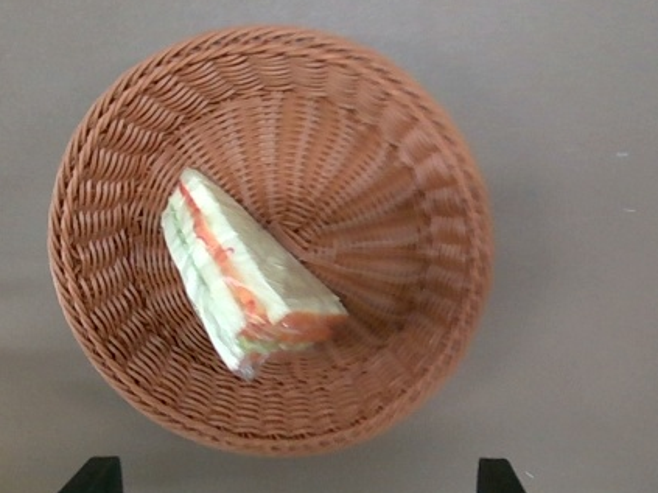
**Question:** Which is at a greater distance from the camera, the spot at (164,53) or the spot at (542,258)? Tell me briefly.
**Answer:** The spot at (542,258) is further.

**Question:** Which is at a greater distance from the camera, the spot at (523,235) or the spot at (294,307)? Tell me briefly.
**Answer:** The spot at (523,235) is further.

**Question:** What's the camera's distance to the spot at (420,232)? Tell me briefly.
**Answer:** Maybe 17 in.

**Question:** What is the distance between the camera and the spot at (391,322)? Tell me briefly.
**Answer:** 18 in.

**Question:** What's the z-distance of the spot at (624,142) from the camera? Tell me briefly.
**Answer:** Somewhere near 17 in.

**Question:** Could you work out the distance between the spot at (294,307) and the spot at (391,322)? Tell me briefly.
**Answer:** Around 5 in, point to point.

